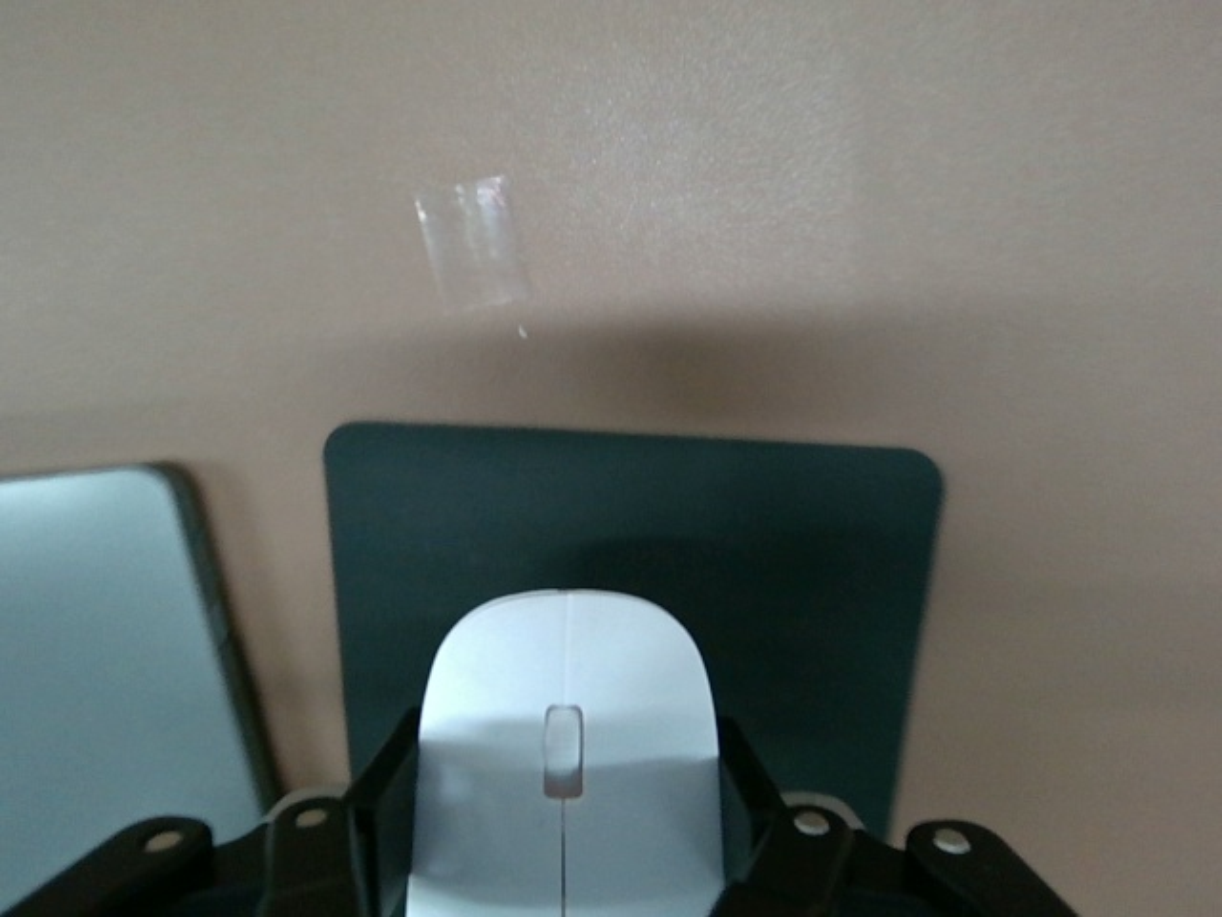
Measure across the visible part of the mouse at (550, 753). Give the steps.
Real size ≈ 5.6 cm
Edges: (419, 753), (716, 753)
Size in the image = 716 − 419 = 297 px
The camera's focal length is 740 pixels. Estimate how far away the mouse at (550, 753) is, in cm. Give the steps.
Depth = focal length × real size ÷ size in the image = 740 × 5.6 ÷ 297 = 14.0 cm
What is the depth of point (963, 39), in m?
0.16
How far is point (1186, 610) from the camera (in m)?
0.19
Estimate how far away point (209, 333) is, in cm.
19.4
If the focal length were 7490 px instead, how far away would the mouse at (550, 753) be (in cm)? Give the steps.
Depth = focal length × real size ÷ size in the image = 7490 × 5.6 ÷ 297 = 141.2 cm
